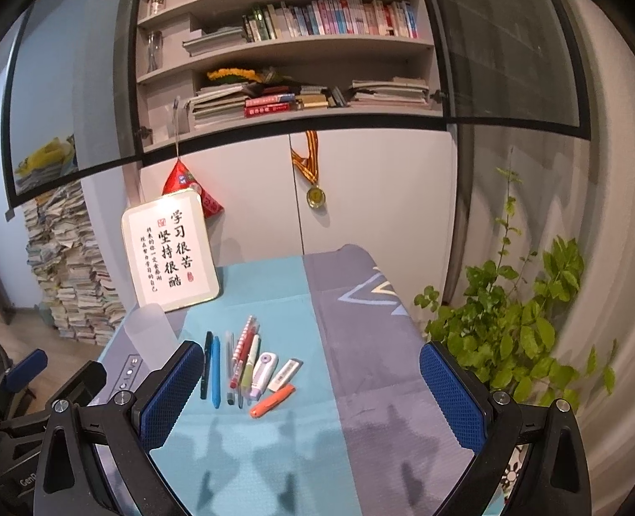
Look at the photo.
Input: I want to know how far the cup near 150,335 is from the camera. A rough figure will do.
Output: 0.28m
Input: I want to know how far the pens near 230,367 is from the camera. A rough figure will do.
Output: 0.34m
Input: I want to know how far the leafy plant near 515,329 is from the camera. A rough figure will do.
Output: 0.46m
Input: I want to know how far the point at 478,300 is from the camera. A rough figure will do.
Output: 0.50m
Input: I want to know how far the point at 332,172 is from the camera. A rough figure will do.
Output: 0.74m
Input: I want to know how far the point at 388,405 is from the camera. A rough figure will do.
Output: 0.26m
